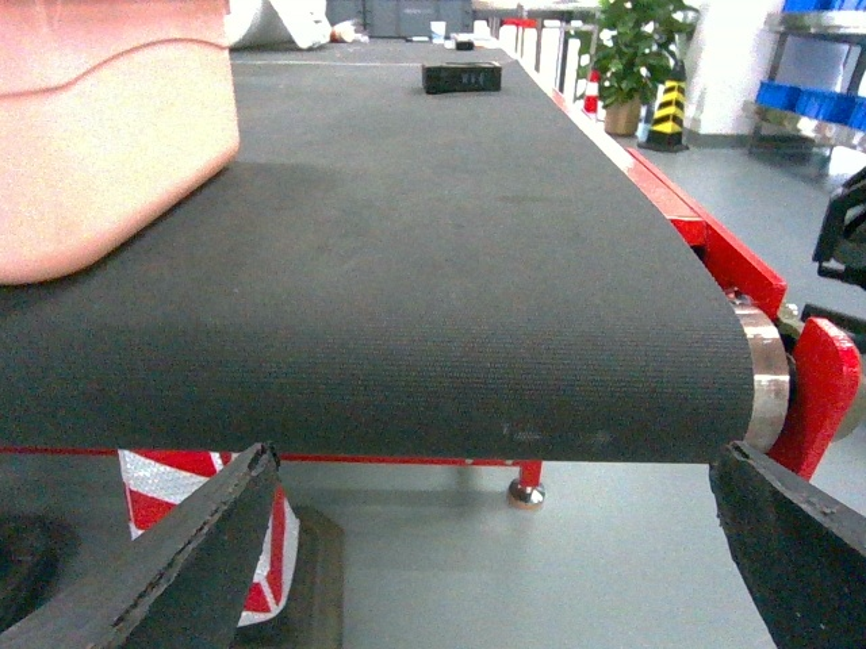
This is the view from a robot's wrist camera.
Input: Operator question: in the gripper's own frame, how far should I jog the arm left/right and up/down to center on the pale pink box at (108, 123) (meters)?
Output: Left: 0.194 m, up: 0.024 m.
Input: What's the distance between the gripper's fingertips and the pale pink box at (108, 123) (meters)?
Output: About 0.303 m.
